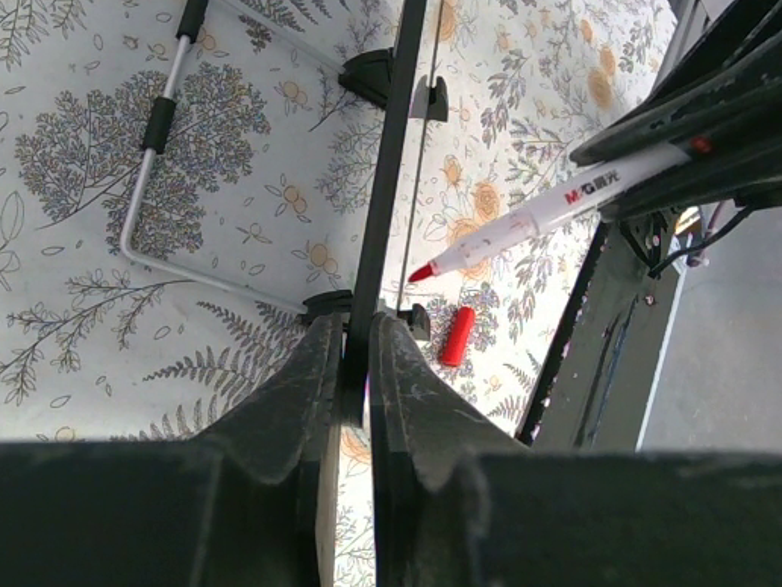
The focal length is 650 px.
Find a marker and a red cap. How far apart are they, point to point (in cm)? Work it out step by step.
Marker: at (576, 197), depth ≈ 16.8 cm
Red cap: at (456, 343), depth ≈ 41.5 cm
Gap in the image plane ≈ 7.2 cm
Depth gap = 41.5 - 16.8 = 24.7 cm
Total distance = √(gap in the image plane² + depth gap²) = √(7.2² + 24.7²) = 25.7 cm
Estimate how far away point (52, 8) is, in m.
0.289
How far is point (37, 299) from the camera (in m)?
0.266
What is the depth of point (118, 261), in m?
0.290
